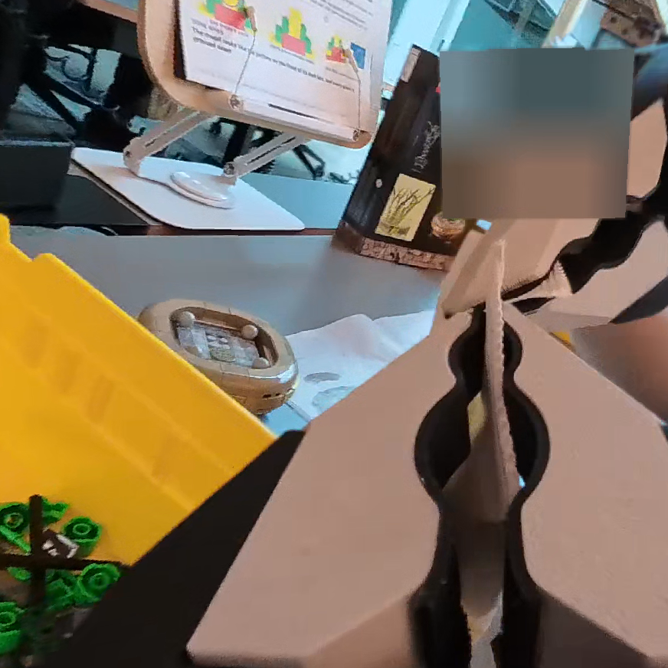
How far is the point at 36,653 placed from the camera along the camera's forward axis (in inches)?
9.81

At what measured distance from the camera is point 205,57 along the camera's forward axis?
604 millimetres

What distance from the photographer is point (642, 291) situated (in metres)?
0.196

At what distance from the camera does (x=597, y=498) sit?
0.075m

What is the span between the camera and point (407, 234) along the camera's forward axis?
2.825 ft

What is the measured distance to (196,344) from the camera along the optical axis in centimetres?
41.9

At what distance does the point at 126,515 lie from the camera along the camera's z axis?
31.0 cm

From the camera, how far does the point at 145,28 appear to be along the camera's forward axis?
565 millimetres

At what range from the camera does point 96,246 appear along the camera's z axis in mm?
585
